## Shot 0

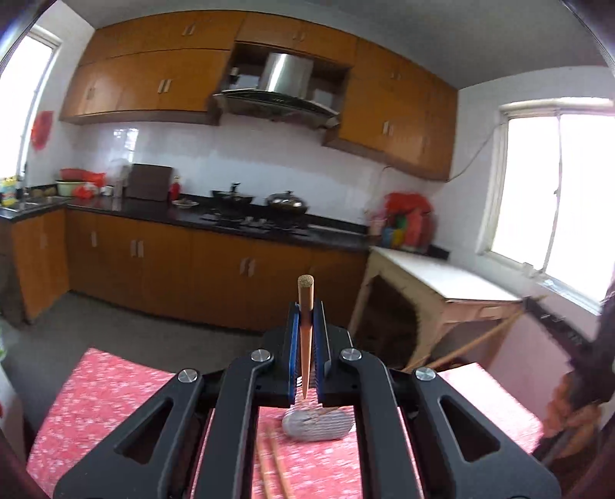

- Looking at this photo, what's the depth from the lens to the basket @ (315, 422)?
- roughly 0.38m
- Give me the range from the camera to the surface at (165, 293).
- roughly 1.35m
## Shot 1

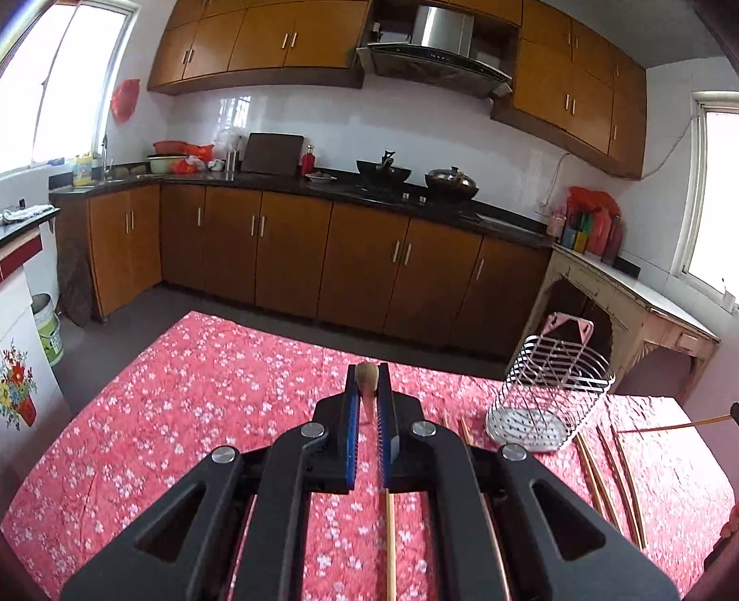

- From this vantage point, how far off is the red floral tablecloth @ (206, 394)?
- roughly 0.29m
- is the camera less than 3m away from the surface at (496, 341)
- yes
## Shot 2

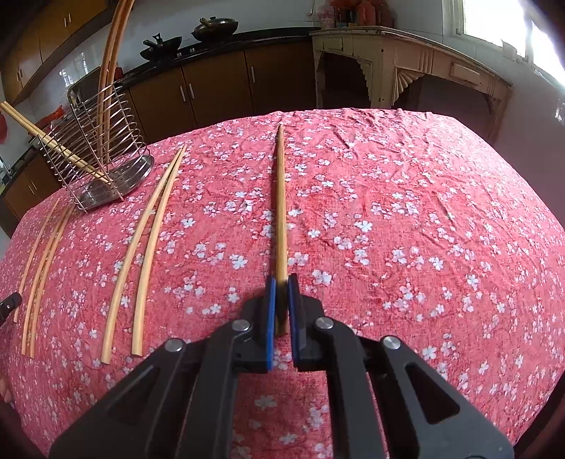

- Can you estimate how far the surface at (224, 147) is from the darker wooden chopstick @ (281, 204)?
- roughly 0.14m
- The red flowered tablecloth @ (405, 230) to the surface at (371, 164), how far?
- roughly 0.09m
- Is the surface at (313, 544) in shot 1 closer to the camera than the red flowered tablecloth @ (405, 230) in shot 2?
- no
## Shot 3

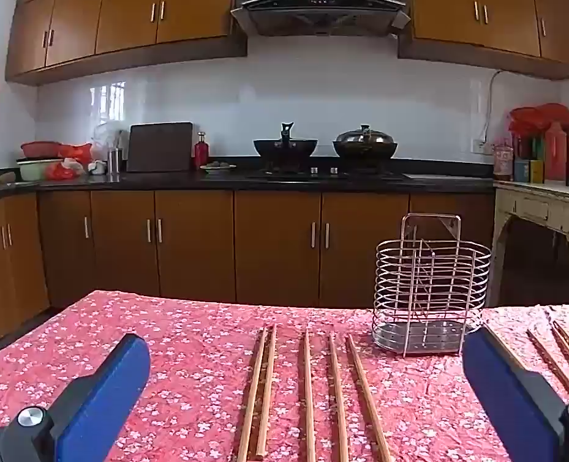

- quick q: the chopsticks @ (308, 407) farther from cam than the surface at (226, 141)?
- no
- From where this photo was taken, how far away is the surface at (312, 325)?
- roughly 0.53m
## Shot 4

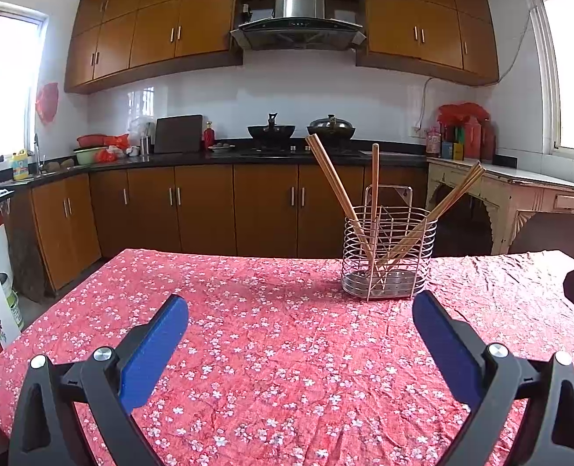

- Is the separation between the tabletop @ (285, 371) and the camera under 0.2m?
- no
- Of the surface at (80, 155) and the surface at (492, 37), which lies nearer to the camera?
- the surface at (492, 37)
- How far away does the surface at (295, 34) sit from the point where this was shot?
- roughly 1.42m
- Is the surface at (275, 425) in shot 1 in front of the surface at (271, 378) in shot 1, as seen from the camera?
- yes
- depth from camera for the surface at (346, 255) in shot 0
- roughly 1.53m
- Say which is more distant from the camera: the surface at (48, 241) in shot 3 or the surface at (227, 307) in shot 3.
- the surface at (48, 241) in shot 3
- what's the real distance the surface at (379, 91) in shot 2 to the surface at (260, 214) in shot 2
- roughly 0.59m
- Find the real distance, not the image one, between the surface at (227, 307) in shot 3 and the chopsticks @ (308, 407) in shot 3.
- roughly 0.28m
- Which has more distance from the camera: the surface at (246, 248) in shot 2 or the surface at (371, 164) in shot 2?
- the surface at (371, 164) in shot 2
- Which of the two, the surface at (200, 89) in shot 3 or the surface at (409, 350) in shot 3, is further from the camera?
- the surface at (200, 89) in shot 3
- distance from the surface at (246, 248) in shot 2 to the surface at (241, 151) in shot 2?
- roughly 0.14m
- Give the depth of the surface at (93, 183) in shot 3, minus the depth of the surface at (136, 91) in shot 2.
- 0.79m
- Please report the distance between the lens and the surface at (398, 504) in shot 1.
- roughly 0.22m
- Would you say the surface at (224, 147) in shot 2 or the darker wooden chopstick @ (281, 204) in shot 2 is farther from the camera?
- the surface at (224, 147) in shot 2
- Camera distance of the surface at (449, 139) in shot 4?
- roughly 1.74m
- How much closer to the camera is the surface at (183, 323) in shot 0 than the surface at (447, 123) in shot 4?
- 0.24m
